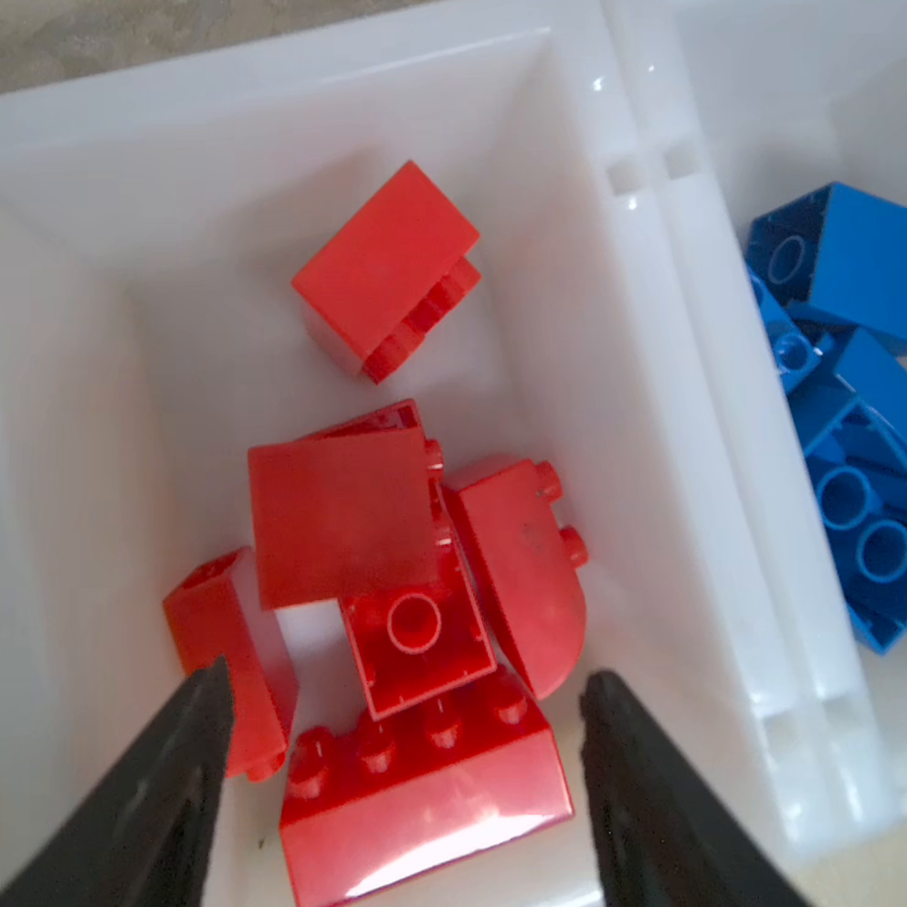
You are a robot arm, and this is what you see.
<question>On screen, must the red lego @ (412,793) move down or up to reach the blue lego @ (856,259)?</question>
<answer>Up</answer>
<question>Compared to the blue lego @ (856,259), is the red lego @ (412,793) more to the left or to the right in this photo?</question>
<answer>Left</answer>
